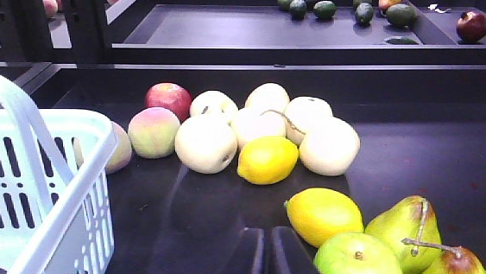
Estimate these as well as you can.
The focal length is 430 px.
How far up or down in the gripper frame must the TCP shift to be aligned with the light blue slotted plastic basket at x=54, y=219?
70 mm down.
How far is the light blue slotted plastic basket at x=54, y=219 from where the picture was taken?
283 mm.
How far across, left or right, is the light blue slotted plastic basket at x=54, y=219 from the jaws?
137 mm left.
